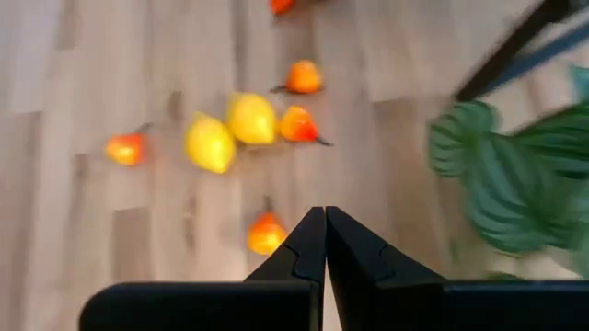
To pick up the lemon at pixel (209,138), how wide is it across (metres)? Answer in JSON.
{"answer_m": 0.044}
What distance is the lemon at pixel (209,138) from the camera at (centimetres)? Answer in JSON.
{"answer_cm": 25.3}
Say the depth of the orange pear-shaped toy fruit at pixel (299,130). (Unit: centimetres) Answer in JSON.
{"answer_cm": 26.1}
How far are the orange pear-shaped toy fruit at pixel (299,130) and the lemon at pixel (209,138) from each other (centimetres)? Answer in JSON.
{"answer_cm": 7.7}
